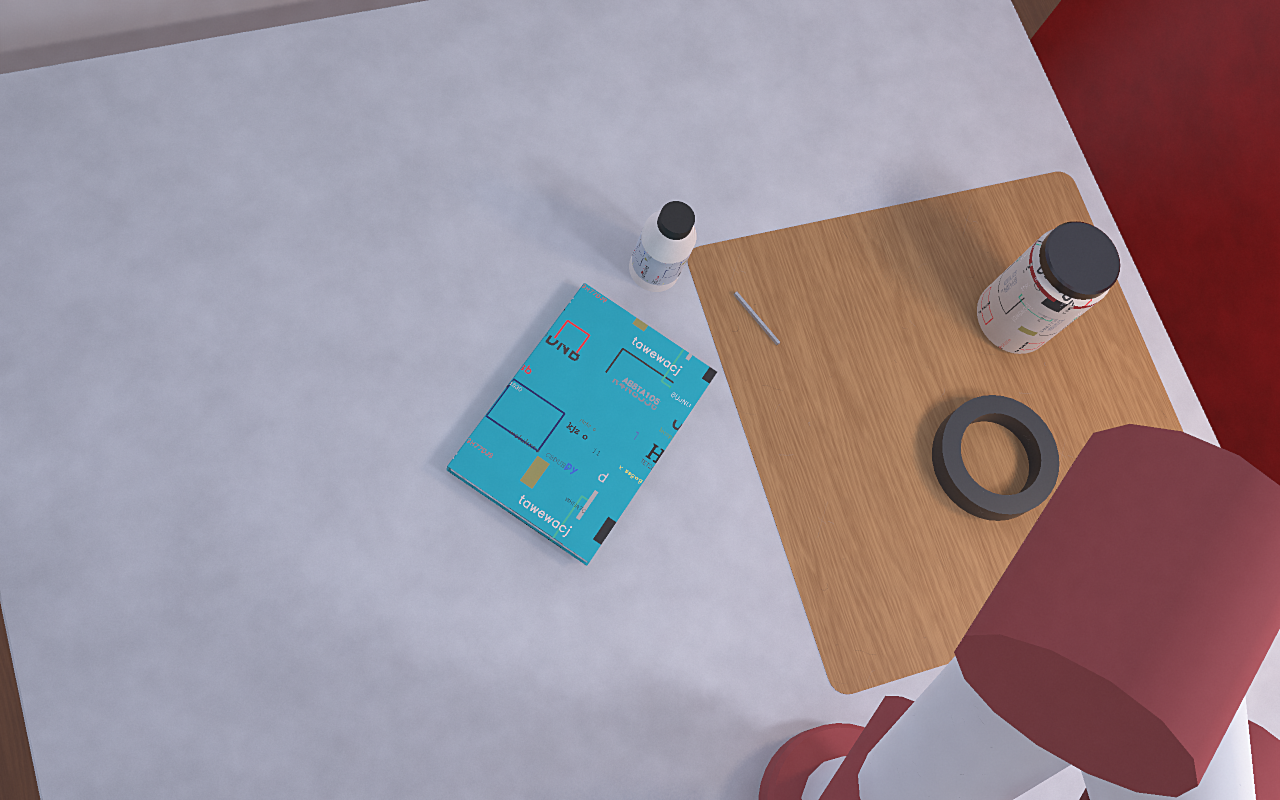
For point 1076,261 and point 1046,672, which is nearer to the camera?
point 1046,672

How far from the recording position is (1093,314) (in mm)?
1261

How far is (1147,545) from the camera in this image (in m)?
0.477

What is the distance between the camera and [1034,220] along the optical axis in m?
1.284

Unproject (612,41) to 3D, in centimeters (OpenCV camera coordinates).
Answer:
(-2.6, -34.5, 126.4)

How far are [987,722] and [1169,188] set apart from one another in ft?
3.894

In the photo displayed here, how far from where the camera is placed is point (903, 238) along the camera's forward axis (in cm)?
125.1

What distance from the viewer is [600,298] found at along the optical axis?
3.800 ft

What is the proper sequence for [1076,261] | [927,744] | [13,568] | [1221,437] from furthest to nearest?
[1221,437] → [1076,261] → [13,568] → [927,744]

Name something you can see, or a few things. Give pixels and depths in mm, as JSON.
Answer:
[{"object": "jar", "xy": [1048, 287], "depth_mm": 1118}]

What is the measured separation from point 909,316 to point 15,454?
77.6 cm

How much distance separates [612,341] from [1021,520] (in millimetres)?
400

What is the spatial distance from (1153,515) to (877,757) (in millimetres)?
394

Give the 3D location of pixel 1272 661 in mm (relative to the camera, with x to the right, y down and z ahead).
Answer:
(566, 234, 1177)

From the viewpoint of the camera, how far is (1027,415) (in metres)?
1.185

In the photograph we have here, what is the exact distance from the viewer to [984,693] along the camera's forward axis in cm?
53.1

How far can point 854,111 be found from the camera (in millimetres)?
1289

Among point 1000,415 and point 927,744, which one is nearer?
point 927,744
